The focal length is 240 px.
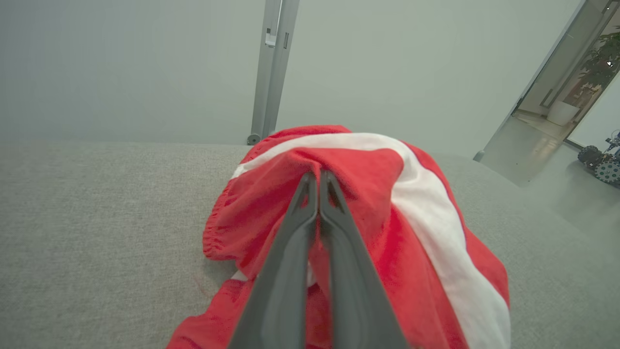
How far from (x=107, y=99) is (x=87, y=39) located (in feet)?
0.397

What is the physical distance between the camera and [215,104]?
1.898 feet

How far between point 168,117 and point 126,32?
0.610 ft

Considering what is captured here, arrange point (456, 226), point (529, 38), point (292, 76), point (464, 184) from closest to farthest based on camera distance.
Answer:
1. point (456, 226)
2. point (464, 184)
3. point (292, 76)
4. point (529, 38)

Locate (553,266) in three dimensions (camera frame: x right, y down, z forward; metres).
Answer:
(0.313, 0.126, 0.285)

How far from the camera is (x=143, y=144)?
0.918 ft

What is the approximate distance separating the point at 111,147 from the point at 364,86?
1.988 feet

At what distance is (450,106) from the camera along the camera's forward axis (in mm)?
813

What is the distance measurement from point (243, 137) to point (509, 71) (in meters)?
0.925

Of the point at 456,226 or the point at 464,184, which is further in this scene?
the point at 464,184

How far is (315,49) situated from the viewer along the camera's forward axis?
0.583 m

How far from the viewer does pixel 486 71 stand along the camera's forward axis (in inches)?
30.19

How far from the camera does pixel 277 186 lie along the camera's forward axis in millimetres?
129

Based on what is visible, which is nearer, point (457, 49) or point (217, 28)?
point (217, 28)

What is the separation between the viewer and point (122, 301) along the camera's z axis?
0.465ft

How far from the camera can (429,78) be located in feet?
2.377

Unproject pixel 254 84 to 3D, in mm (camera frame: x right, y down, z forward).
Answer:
(-136, -205, 579)

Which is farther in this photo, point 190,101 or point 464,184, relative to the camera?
point 190,101

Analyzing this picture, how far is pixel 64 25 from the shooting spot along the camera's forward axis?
40.7 centimetres

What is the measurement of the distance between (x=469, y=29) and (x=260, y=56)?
60.7cm

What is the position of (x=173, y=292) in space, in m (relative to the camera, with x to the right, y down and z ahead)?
(-0.091, 0.083, 0.154)

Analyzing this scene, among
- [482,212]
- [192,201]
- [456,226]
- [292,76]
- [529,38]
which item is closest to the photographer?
[456,226]

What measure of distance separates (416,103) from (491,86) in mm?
308
